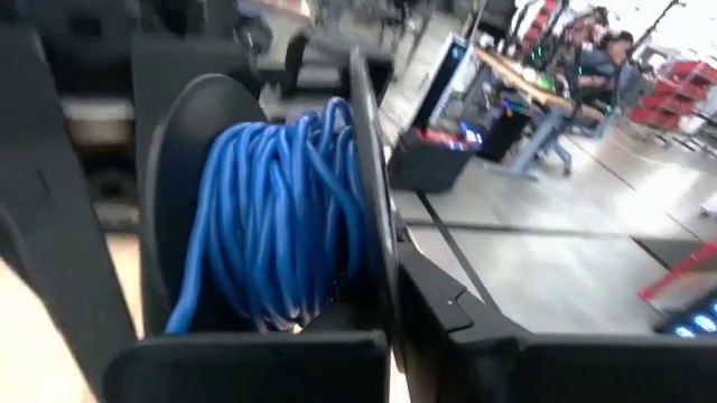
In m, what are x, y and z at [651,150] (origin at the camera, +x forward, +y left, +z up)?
(5.486, -4.559, 0.731)

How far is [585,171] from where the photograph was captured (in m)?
4.003

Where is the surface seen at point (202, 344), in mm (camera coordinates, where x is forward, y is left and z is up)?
(32, 14, -13)

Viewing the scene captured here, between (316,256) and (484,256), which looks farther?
(484,256)

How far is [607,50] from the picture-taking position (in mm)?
3083

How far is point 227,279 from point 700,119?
7362 millimetres

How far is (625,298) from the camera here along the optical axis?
2.287m

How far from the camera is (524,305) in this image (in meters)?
1.904

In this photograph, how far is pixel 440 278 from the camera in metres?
0.078

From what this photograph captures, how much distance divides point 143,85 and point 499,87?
146.34 inches

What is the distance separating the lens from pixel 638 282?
2488 millimetres

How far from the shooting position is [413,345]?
7.6 centimetres

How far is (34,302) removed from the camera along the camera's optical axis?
0.379 meters

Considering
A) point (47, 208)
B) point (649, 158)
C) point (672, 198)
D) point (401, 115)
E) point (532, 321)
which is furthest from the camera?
point (649, 158)

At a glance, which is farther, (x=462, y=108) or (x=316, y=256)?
(x=462, y=108)

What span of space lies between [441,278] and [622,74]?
3.834 m

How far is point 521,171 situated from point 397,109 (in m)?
1.314

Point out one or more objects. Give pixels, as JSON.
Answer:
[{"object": "blue cord", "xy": [280, 218]}]
